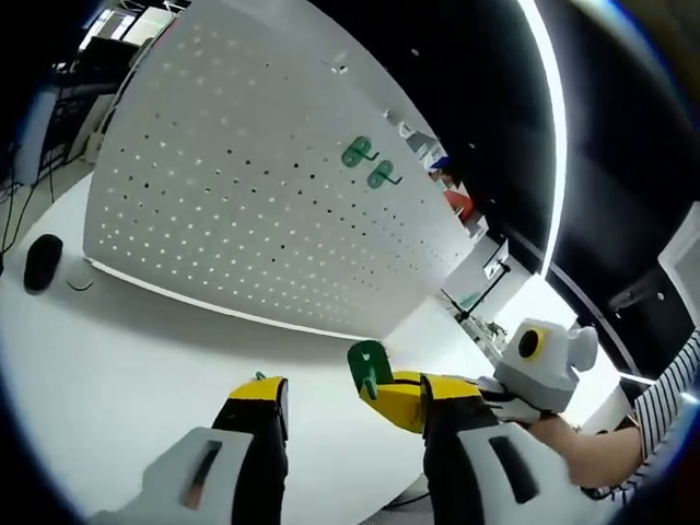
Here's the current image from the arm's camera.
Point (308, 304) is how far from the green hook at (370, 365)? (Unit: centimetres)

29.2 cm.

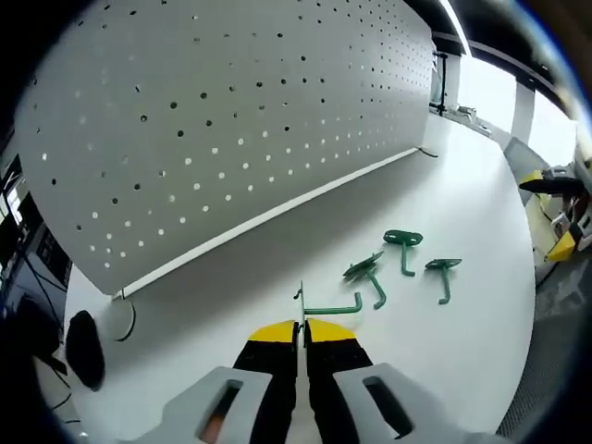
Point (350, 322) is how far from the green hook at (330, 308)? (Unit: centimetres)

2.0 cm.

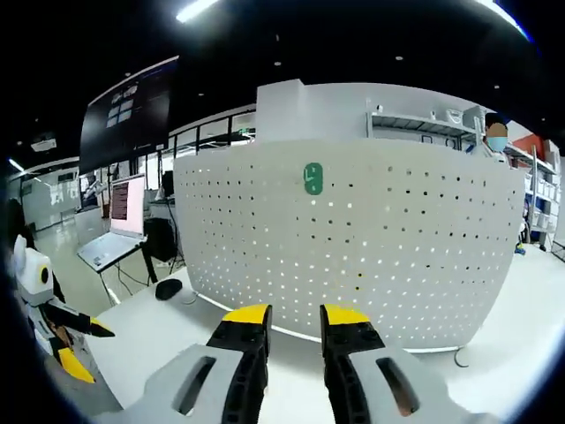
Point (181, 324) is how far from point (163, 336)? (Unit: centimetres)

5.8 cm.

